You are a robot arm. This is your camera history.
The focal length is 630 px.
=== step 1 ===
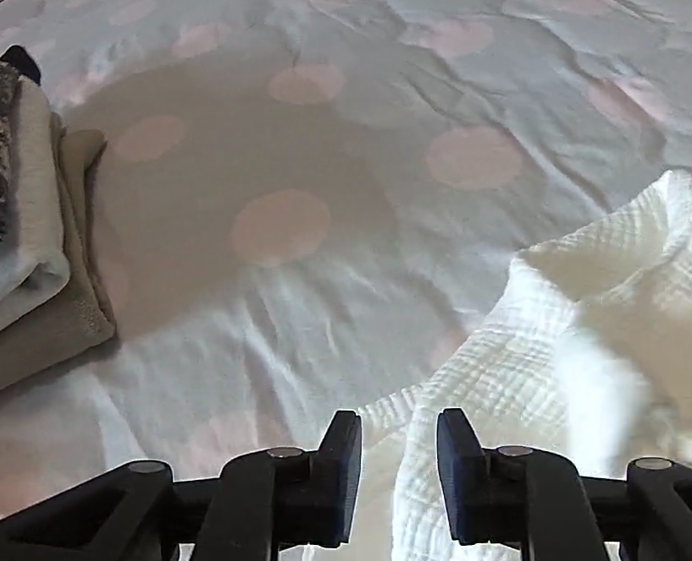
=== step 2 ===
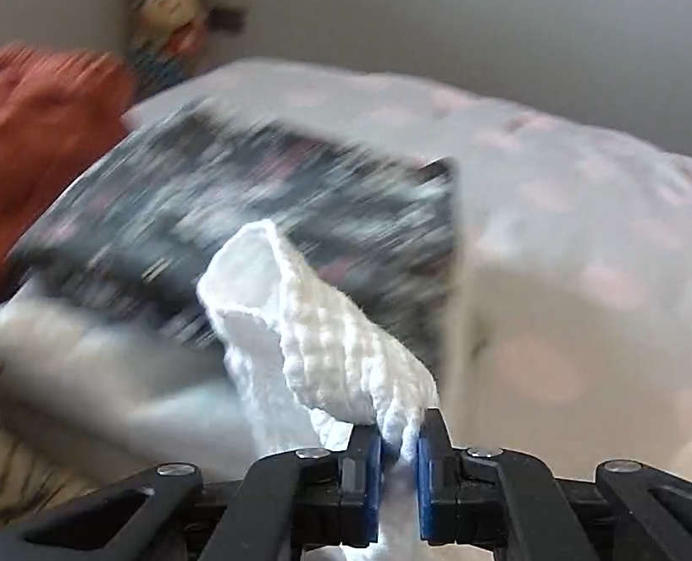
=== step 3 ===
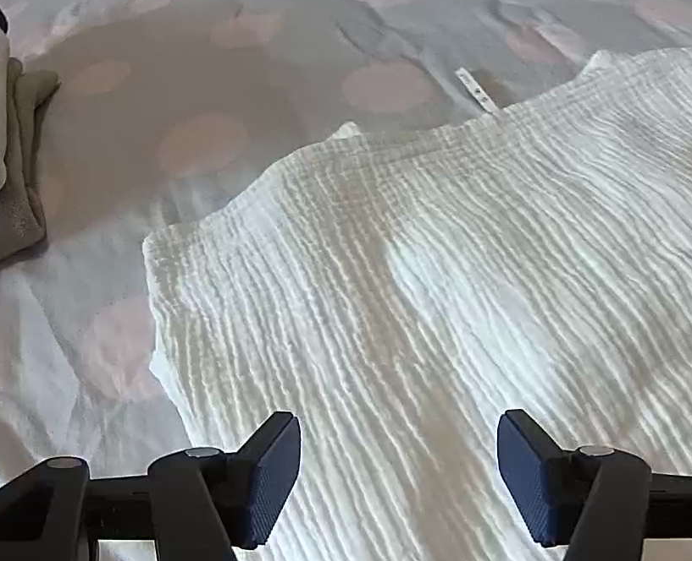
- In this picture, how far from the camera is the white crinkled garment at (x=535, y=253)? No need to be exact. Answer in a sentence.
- The camera is 34 centimetres from the white crinkled garment at (x=535, y=253).
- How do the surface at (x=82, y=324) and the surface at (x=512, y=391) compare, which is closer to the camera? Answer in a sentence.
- The surface at (x=512, y=391) is nearer.
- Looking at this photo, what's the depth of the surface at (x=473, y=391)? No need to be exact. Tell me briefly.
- About 29 centimetres from the camera.
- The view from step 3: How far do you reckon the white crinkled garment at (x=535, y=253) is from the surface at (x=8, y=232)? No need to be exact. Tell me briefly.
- Roughly 35 centimetres.
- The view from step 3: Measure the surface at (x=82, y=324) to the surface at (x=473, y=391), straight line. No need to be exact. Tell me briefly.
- About 24 centimetres.
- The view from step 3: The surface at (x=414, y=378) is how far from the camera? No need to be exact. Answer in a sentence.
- The surface at (x=414, y=378) sits about 31 centimetres away.
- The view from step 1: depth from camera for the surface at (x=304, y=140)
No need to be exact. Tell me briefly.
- About 51 centimetres from the camera.
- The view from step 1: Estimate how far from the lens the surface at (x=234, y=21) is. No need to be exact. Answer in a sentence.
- The camera is 68 centimetres from the surface at (x=234, y=21).
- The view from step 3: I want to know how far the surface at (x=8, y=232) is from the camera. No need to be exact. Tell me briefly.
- Roughly 41 centimetres.
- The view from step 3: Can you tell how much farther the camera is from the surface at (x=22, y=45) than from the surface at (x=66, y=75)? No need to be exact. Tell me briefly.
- Roughly 9 centimetres.
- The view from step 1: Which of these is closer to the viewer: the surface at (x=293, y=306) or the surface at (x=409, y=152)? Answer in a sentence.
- The surface at (x=293, y=306) is closer.
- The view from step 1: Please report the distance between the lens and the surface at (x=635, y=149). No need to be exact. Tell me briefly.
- About 44 centimetres from the camera.
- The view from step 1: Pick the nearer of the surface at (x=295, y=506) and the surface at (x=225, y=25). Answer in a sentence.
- The surface at (x=295, y=506) is the nearer one.
